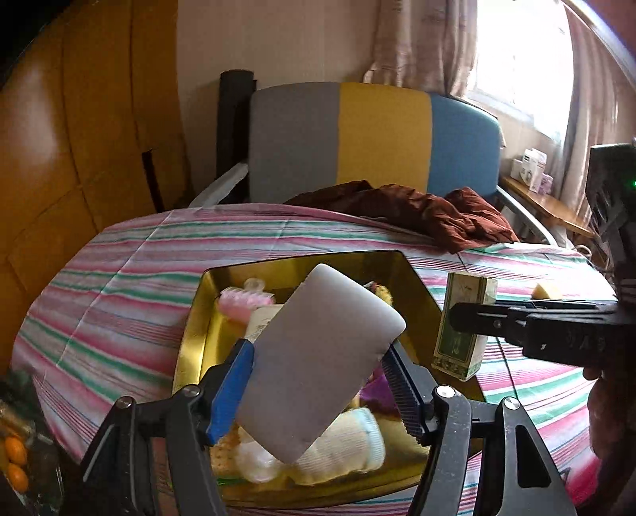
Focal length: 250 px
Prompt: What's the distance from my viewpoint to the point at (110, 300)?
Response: 330 millimetres.

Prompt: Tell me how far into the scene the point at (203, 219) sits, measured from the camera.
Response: 531 millimetres.

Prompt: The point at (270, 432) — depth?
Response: 100 millimetres.

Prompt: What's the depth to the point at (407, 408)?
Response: 75 millimetres.

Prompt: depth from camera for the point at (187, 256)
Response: 424 millimetres.

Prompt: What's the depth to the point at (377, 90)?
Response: 757 millimetres.

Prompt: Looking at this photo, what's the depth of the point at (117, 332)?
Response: 282 millimetres.

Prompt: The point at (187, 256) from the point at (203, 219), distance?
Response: 147 millimetres.

